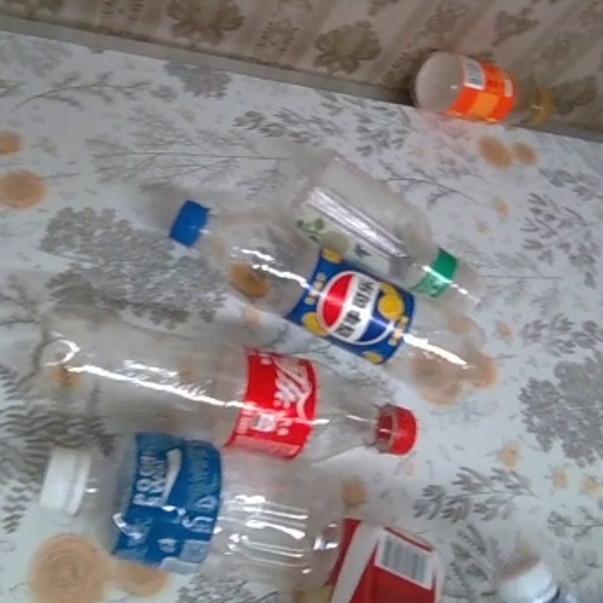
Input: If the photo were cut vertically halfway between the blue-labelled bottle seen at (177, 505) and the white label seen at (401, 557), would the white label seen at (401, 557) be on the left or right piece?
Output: right
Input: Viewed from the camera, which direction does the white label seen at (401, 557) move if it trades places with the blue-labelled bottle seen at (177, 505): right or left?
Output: left
